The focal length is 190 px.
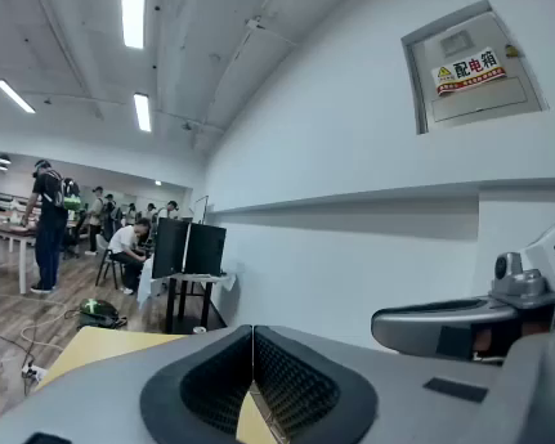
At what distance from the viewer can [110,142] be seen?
11.284 feet

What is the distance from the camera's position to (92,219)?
3332mm

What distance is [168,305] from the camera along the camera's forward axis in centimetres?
170.9

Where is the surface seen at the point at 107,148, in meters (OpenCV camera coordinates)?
(-3.933, -1.807, 3.421)

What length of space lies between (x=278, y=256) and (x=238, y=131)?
6.697 ft

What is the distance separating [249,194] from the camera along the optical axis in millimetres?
1855

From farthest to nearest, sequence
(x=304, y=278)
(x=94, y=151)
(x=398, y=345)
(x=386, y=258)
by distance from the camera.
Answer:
(x=94, y=151)
(x=304, y=278)
(x=386, y=258)
(x=398, y=345)

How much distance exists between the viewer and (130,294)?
228.6cm

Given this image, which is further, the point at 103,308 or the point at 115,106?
the point at 115,106

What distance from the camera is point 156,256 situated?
1.21 meters

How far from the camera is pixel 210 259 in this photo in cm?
175.2

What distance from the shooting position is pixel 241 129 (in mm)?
2593

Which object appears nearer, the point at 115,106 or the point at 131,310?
the point at 131,310

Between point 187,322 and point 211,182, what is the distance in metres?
2.52

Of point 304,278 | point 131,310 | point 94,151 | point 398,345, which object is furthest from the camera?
point 94,151

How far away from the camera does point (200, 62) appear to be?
2057 millimetres

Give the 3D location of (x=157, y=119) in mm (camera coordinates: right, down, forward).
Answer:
(-2398, -2171, 3292)

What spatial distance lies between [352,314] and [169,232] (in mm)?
1352

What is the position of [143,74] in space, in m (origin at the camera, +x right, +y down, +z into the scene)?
(-2.027, -2.403, 2.220)

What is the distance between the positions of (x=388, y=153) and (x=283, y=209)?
971 mm

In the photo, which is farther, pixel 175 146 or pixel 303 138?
pixel 175 146

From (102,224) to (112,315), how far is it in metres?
3.38

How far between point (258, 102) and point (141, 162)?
3.45 m
